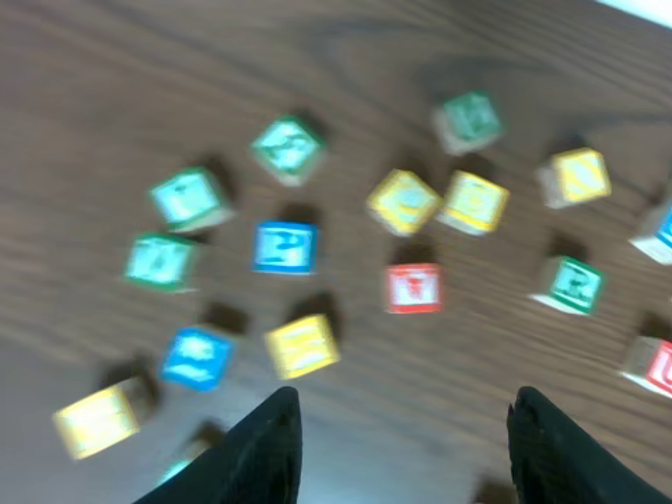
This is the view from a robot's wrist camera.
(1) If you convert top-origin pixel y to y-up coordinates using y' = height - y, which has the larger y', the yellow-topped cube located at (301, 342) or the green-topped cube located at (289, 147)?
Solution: The green-topped cube
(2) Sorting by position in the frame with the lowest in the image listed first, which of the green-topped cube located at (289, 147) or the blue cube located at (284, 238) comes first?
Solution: The blue cube
